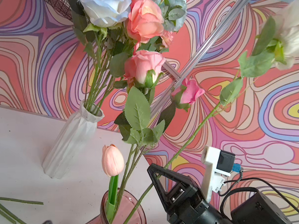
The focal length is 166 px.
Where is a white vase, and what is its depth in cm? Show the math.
Pixel: (71, 142)
Opposite edges: (59, 132), (83, 148)
Span in pixels = √((83 − 59)² + (148 − 132)²) = 29 px
Physical span ≈ 7.6 cm
Depth = focal length × physical span ÷ span in pixels = 166 × 7.6 ÷ 29 = 43.5 cm
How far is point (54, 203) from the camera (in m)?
0.456
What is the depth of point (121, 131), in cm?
32.2
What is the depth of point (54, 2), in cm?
49.4
